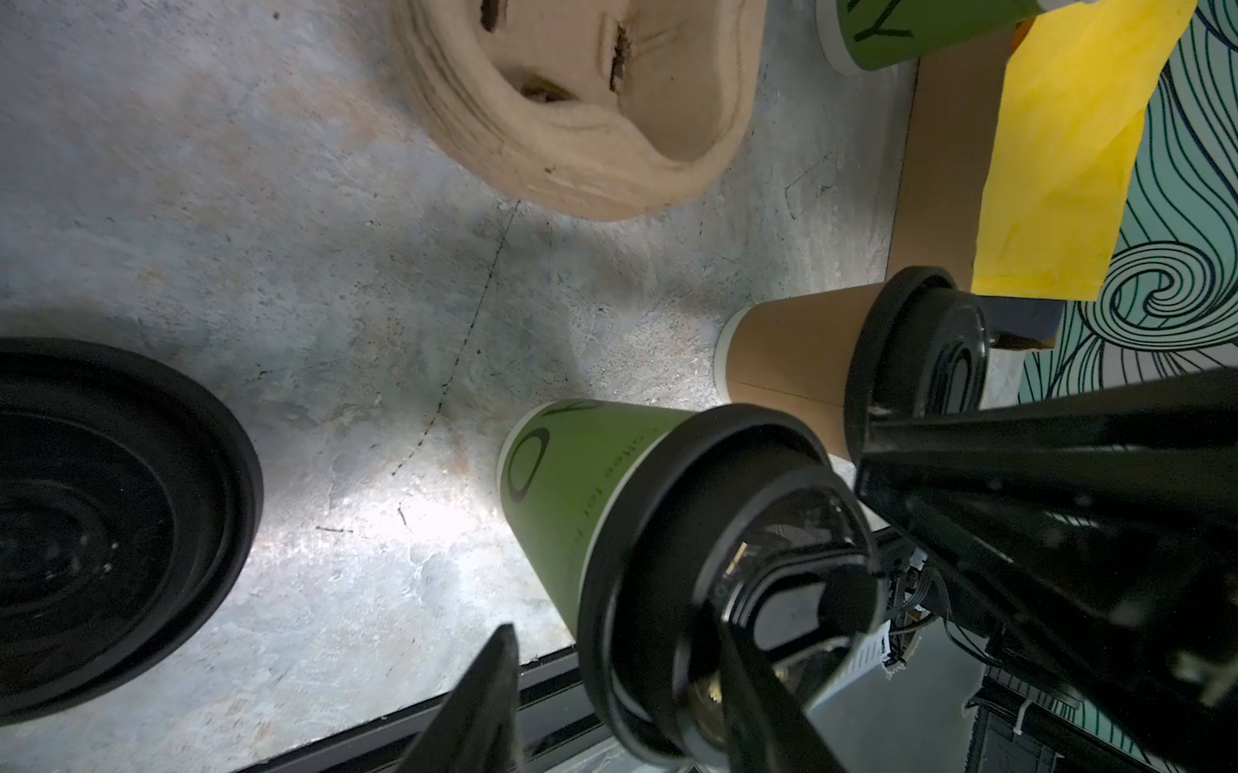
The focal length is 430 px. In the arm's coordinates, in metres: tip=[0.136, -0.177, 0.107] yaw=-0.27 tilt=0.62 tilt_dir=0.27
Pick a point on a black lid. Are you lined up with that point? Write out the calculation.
Black lid: at (131, 476)
Going straight down, the gripper lands at: (605, 648)
Error right in the image ≈ -0.091 m
Error up in the image ≈ 0.031 m
Image right, in the arm's axes = (cos(yaw), sin(yaw)) = (cos(-0.27), sin(-0.27)) = (0.964, -0.267)
Image up, in the arm's axes = (-sin(yaw), cos(yaw)) = (0.267, 0.964)
Move = error right × image right + error up × image up = -0.091 × (0.964, -0.267) + 0.031 × (0.267, 0.964) = (-0.079, 0.054) m
Target = tip + move = (0.136, -0.177) + (-0.079, 0.054) = (0.057, -0.123) m
Distance to move = √((-0.079)² + 0.054²) = 0.096 m
Lined up (within 0.02 m)? 0.096 ≥ 0.02, so no
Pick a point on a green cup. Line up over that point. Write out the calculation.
Green cup: at (874, 33)
Going straight down, the gripper lands at: (605, 648)
Error right in the image ≈ 0.220 m
Error up in the image ≈ 0.211 m
Image right, in the arm's axes = (cos(yaw), sin(yaw)) = (cos(-0.27), sin(-0.27)) = (0.964, -0.267)
Image up, in the arm's axes = (-sin(yaw), cos(yaw)) = (0.267, 0.964)
Move = error right × image right + error up × image up = 0.220 × (0.964, -0.267) + 0.211 × (0.267, 0.964) = (0.268, 0.145) m
Target = tip + move = (0.136, -0.177) + (0.268, 0.145) = (0.404, -0.032) m
Distance to move = √(0.268² + 0.145²) = 0.305 m
Lined up before the move (within 0.02 m)? 0.305 ≥ 0.02, so no
